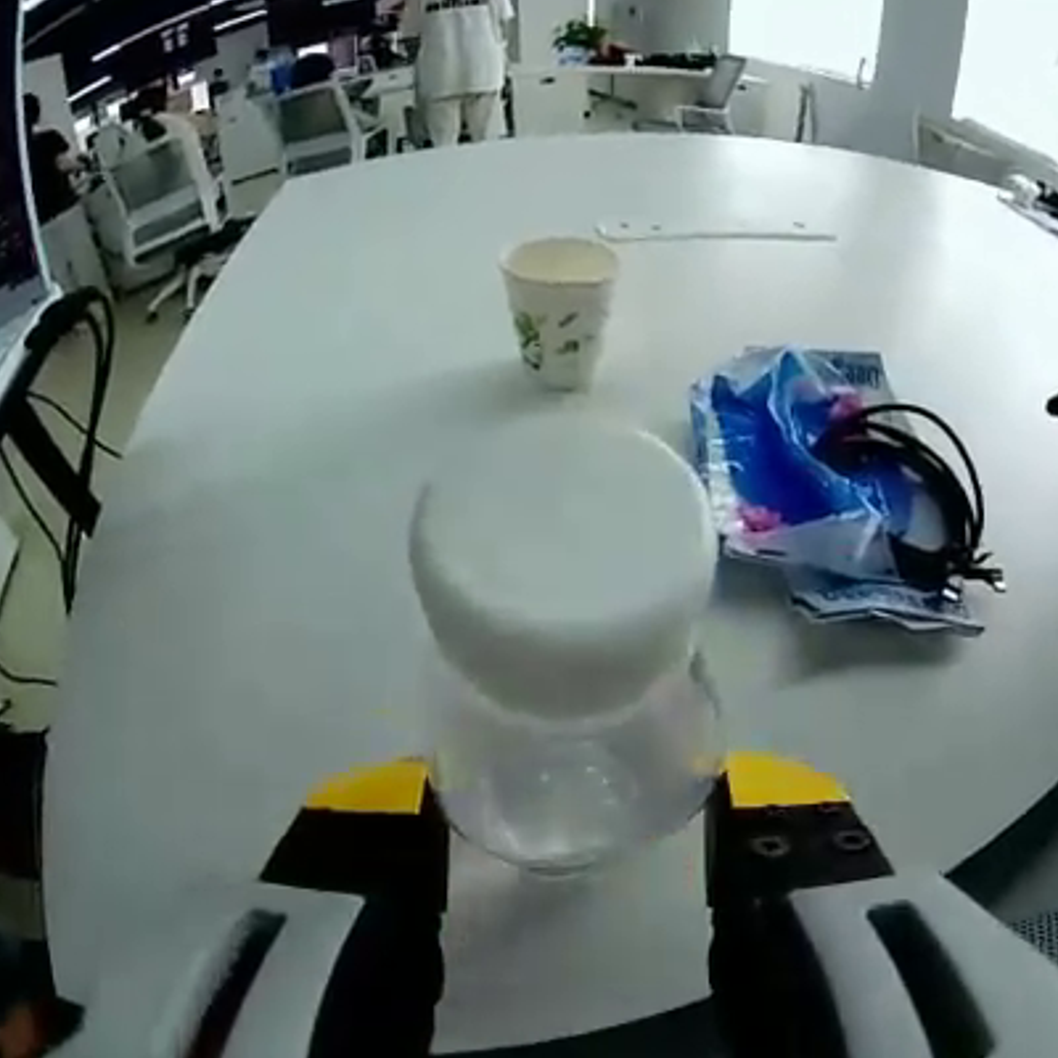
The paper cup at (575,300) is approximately 56 mm in width.
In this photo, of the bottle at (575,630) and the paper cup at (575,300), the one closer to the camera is the bottle.
